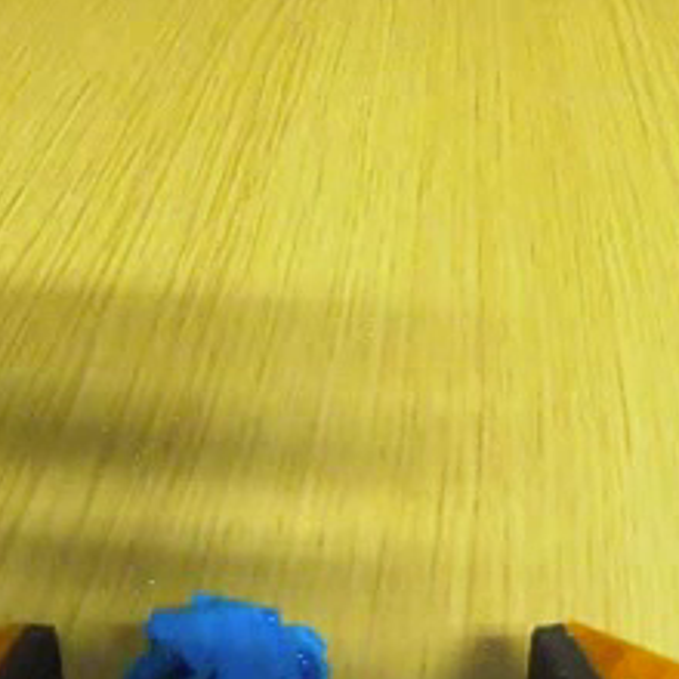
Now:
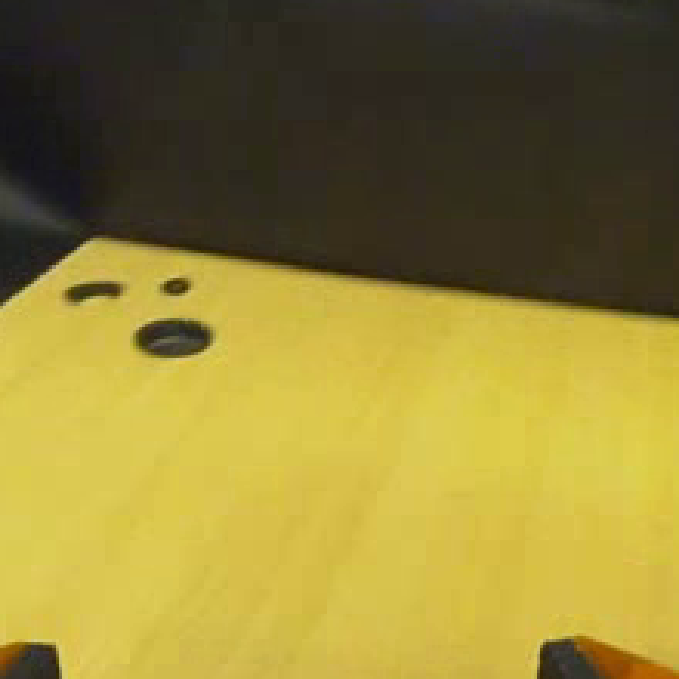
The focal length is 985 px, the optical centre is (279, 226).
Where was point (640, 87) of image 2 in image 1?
out of view
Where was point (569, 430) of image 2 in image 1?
[608, 31]
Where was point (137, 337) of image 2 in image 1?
out of view
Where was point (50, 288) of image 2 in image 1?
out of view
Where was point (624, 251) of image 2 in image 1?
out of view
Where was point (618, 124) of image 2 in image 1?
out of view
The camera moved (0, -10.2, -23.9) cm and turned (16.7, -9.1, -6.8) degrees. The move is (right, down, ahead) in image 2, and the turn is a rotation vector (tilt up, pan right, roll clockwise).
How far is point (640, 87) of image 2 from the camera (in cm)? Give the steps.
Match in image 1: out of view, so can't triangulate
Depth ~ 56.2 cm
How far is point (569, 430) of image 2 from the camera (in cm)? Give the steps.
Match in image 1: (608, 31)
Lens distortion: too large to triangulate
Depth ~ 55.1 cm
